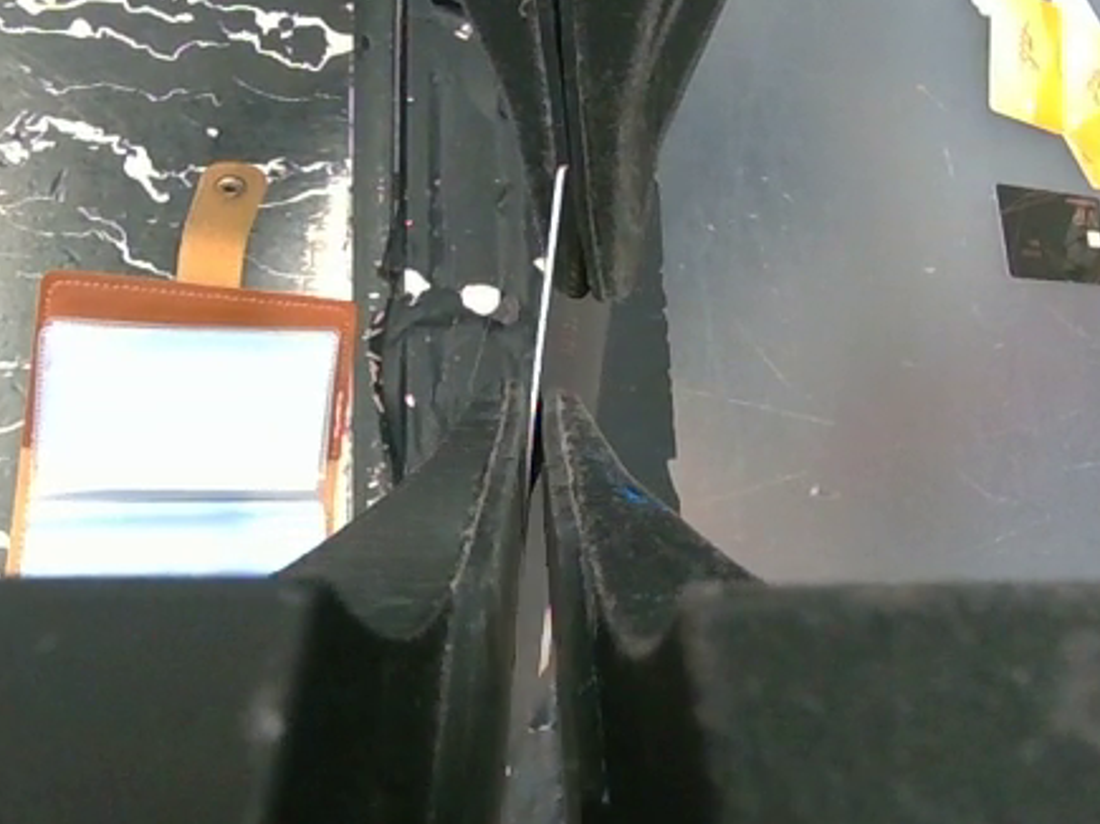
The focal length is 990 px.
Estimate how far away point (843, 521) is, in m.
0.450
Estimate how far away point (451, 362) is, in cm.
39.5
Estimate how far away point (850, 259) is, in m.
0.491
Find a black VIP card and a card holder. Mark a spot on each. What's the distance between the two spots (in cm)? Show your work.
Black VIP card: at (1053, 228), depth: about 55.8 cm
Card holder: at (188, 400), depth: about 32.7 cm
Gap in the image plane: about 41.3 cm
Depth gap = 55.8 - 32.7 = 23.1 cm
Distance = sqrt(gap in the image plane^2 + depth gap^2) = sqrt(41.3^2 + 23.1^2) = 47.3 cm
